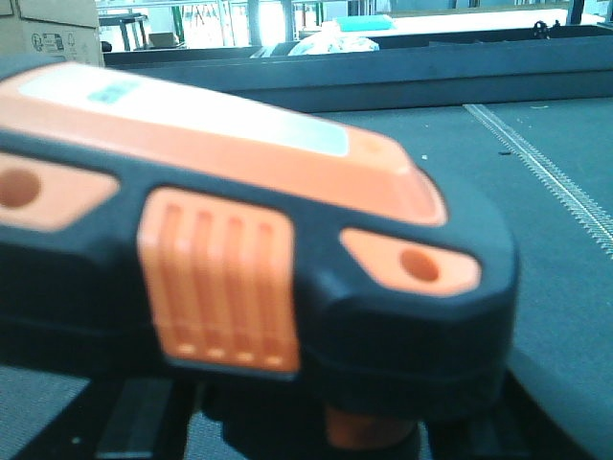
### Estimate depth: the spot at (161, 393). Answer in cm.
Around 8.5 centimeters

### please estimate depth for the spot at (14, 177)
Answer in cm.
Around 6.5 centimeters

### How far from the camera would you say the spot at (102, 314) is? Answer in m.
Around 0.065 meters

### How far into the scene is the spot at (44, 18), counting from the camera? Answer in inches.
Around 31.8 inches

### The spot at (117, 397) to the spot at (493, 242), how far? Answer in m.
Around 0.069 meters

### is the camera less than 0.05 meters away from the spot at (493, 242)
No

